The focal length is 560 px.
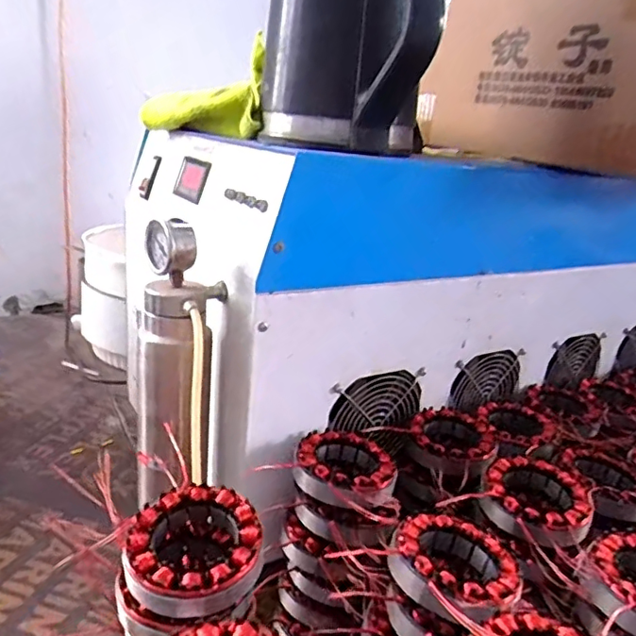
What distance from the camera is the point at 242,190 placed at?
1.582ft

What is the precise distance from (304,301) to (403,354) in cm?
14.3

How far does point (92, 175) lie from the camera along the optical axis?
47.69 inches

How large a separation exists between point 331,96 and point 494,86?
255mm

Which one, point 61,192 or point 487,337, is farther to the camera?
point 61,192

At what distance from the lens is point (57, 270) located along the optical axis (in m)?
1.233

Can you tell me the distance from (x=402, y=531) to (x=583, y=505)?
0.165 metres

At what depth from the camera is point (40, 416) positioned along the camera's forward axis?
0.820 metres

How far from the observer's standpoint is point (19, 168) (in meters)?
1.150

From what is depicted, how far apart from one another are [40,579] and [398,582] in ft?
1.244

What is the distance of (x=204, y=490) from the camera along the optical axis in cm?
40.0

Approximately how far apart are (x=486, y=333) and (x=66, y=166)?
0.968 m

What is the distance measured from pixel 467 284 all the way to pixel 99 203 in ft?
3.056

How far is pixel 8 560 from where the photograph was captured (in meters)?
0.568

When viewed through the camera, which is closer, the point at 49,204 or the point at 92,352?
the point at 92,352

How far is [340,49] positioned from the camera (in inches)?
18.79

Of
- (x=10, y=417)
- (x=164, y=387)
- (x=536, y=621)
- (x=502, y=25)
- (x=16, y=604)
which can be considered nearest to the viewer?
(x=536, y=621)

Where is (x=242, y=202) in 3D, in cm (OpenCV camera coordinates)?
(-6.5, -9.9, 48.1)

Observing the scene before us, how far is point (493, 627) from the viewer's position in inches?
13.15

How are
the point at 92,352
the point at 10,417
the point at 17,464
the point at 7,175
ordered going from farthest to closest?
1. the point at 7,175
2. the point at 92,352
3. the point at 10,417
4. the point at 17,464

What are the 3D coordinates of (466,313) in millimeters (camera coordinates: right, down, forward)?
(156, -4, 593)

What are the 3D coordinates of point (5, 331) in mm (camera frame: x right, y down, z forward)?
(-602, 26, 1083)

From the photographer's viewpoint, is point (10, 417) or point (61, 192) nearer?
point (10, 417)
